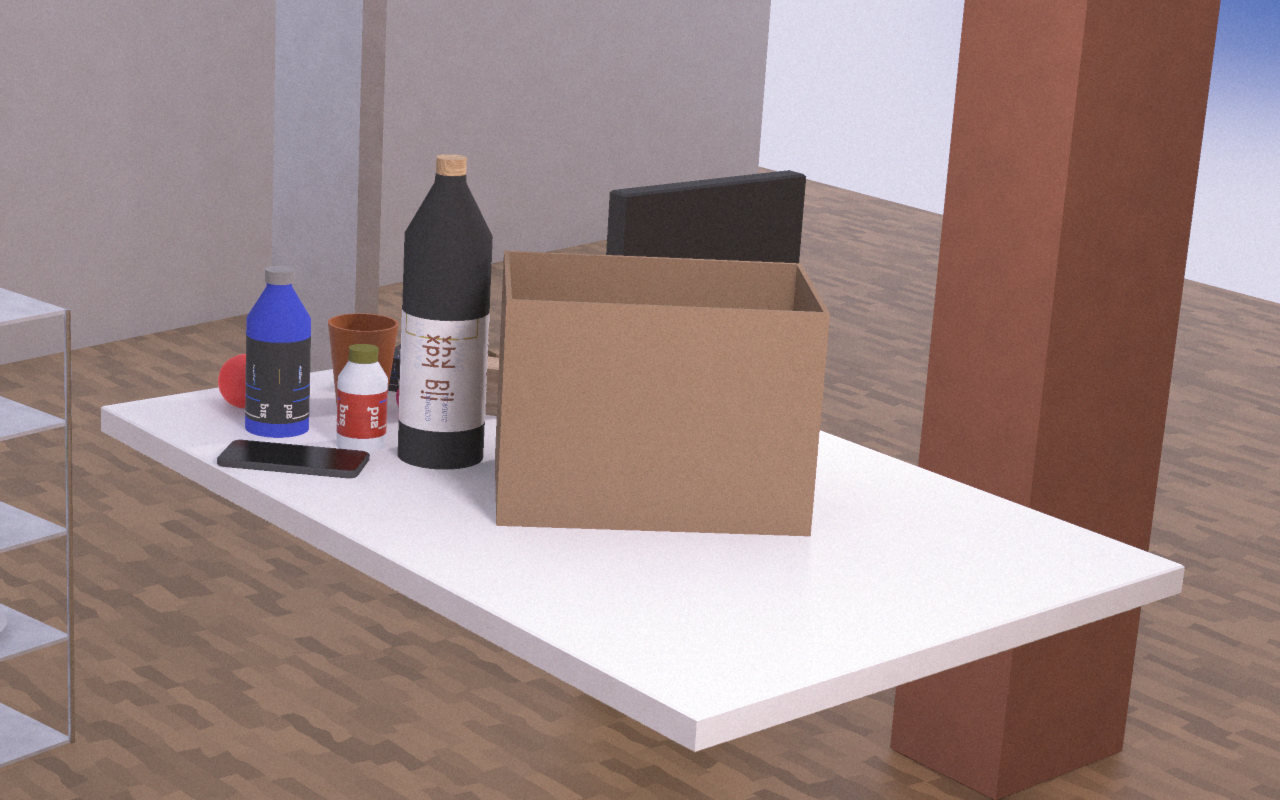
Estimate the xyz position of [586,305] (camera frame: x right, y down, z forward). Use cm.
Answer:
(-4.9, -8.7, 212.4)

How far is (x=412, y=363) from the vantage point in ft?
7.574

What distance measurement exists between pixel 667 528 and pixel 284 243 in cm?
253.9

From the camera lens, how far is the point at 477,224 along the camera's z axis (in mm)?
2282

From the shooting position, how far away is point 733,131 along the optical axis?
24.694 ft

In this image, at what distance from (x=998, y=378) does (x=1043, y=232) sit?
238mm

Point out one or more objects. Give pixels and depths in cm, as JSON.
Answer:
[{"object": "bottle", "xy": [445, 325], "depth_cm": 228.6}]

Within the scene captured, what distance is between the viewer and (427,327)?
2.289m

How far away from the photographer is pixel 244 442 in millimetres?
2348

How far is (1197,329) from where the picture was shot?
649.3 cm

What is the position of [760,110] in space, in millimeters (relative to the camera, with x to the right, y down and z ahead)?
(398, -955, 7617)

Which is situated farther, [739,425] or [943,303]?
[943,303]

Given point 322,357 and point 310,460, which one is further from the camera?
point 322,357

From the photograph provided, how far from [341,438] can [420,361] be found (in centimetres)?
13.5

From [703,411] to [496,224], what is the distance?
15.145ft

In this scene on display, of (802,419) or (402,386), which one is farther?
(402,386)

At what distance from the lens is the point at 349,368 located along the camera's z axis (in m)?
2.353

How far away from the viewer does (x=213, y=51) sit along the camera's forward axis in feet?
18.856
